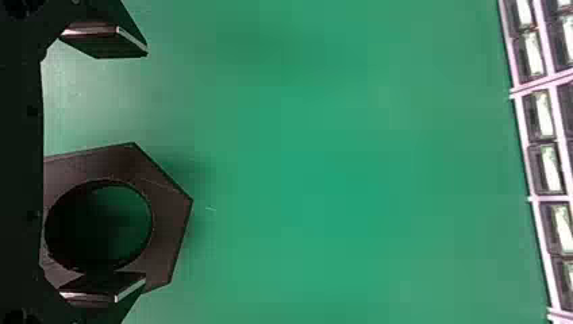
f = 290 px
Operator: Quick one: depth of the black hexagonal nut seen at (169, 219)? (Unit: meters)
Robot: 0.173 m
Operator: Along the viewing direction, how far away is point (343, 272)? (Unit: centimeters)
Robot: 27.5 cm
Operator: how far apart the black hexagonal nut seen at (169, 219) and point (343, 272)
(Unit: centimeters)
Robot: 17.4 cm
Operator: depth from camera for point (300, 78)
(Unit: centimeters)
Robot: 28.2 cm
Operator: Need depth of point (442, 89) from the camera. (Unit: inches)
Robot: 15.2 in
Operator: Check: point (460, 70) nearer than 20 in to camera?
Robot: yes
